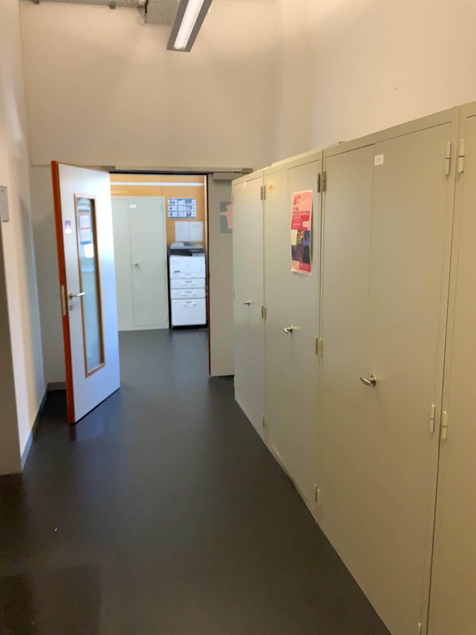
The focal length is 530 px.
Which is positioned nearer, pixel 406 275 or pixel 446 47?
pixel 406 275

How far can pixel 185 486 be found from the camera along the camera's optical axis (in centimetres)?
315

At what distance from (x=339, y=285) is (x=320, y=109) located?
2.64m

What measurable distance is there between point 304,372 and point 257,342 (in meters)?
1.11

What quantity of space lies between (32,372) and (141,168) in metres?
2.10

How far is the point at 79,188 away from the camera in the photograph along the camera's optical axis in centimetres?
420

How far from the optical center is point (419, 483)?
1.79 metres

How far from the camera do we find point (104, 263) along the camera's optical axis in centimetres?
460

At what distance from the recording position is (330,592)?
89.0 inches

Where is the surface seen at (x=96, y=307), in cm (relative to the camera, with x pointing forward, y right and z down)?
(461, -122, -3)

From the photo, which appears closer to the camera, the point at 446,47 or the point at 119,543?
the point at 119,543

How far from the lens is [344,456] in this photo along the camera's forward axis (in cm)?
241

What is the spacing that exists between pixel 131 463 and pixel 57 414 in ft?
3.64

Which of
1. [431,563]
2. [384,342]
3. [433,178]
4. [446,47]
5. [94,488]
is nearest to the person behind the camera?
[433,178]

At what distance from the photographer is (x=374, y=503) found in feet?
6.98

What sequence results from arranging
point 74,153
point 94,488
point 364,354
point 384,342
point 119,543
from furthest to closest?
point 74,153
point 94,488
point 119,543
point 364,354
point 384,342

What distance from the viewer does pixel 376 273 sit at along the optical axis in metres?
2.03

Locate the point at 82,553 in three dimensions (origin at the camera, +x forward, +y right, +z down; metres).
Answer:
(2.55, -0.75, 1.17)

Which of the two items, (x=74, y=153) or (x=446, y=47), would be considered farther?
(x=74, y=153)

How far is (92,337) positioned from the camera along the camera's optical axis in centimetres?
455

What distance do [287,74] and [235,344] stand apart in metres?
2.51

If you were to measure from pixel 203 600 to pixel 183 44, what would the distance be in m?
3.51

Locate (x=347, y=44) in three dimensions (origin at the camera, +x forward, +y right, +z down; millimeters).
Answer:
(3943, 819, -1977)
